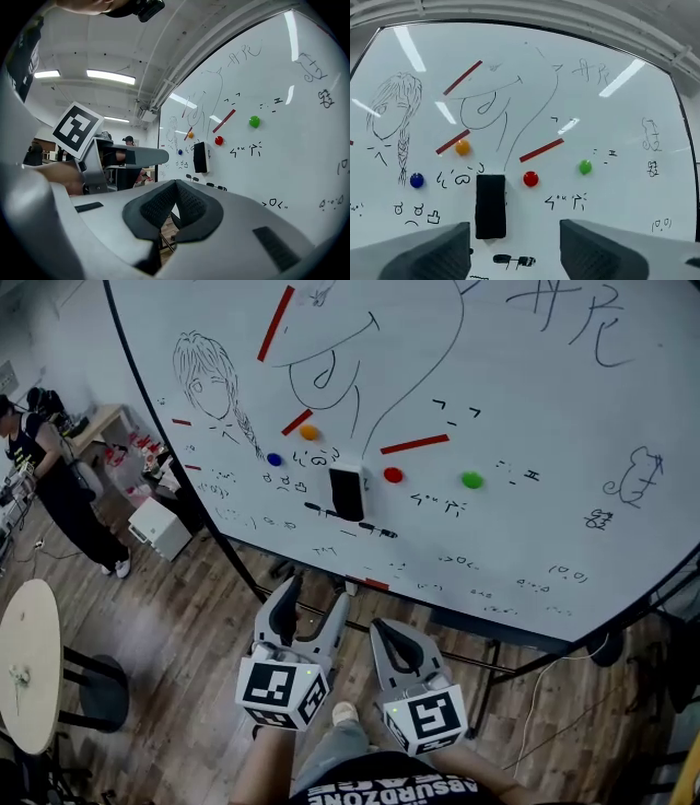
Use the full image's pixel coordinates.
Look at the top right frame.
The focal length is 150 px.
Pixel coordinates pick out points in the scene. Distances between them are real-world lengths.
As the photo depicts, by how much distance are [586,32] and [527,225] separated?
2.103 feet

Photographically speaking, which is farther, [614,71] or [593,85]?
[614,71]

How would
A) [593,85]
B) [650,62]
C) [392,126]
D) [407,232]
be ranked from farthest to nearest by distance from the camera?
[650,62] → [593,85] → [392,126] → [407,232]

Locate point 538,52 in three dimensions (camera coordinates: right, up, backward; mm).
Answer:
(39, 247, -406)

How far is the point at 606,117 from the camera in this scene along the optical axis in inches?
14.82

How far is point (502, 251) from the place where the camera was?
0.809ft

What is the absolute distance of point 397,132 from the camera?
279 millimetres

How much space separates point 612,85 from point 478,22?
1.490 ft

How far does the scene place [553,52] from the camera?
16.40 inches

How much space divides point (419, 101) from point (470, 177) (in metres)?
0.214

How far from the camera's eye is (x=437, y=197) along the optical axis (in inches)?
10.12

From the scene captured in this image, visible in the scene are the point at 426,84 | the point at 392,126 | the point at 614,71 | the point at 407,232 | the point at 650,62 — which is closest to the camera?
the point at 407,232

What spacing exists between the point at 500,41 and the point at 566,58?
0.196m

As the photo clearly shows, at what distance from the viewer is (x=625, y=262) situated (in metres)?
0.039

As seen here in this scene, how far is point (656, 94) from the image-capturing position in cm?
45.4

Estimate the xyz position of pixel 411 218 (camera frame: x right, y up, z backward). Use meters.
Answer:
(-0.220, -0.151, -0.235)

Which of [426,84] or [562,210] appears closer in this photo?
[562,210]

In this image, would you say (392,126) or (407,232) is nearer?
(407,232)

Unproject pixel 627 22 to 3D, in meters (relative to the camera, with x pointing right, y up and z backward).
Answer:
(0.915, 1.049, -1.063)

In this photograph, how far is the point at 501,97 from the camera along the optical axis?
0.343 m

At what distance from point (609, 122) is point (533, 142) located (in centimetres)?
21.5

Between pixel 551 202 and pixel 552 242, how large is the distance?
0.264 feet

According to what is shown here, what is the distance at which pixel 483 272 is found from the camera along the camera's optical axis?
0.227 m
